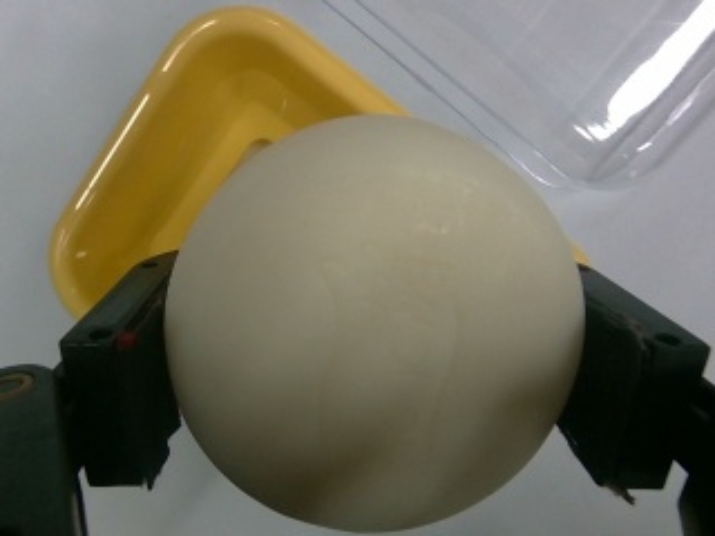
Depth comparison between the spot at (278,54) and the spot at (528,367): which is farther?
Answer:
the spot at (278,54)
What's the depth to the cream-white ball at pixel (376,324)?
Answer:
~0.070 meters
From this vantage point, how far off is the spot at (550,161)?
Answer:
~0.156 meters
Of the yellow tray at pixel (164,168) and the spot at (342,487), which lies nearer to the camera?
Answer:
the spot at (342,487)
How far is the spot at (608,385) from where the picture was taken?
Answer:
~0.078 meters
